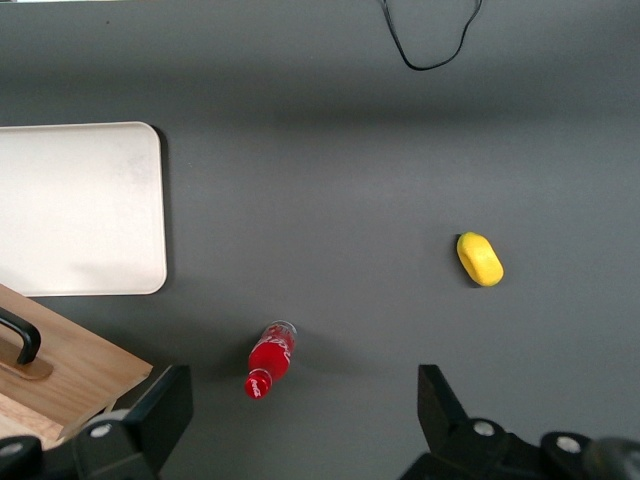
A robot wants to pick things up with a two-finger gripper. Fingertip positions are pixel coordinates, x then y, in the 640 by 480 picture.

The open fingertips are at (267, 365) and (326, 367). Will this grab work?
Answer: No

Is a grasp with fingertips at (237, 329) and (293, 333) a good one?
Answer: No

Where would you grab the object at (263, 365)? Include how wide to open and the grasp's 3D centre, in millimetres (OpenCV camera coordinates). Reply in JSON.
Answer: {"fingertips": [[232, 376], [290, 372]], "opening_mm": 70, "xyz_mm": [-75, 159, 455]}

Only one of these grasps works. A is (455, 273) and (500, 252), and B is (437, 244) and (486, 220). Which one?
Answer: A

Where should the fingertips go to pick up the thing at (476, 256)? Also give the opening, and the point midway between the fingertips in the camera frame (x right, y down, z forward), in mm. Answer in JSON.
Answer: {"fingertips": [[449, 267], [502, 247]], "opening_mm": 85, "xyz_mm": [225, 26, 575]}

